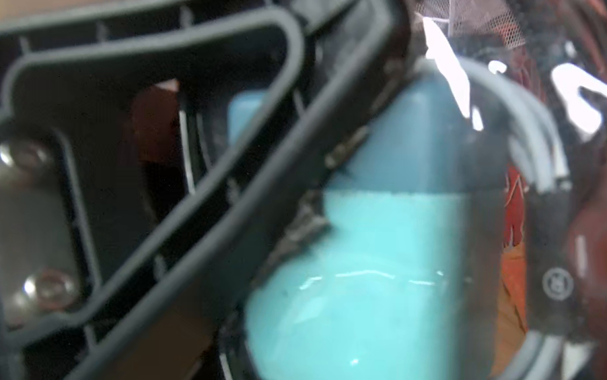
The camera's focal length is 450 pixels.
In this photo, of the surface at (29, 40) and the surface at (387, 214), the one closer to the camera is the surface at (387, 214).
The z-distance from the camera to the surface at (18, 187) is 8.5 cm.
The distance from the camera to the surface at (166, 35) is 7.4 cm.
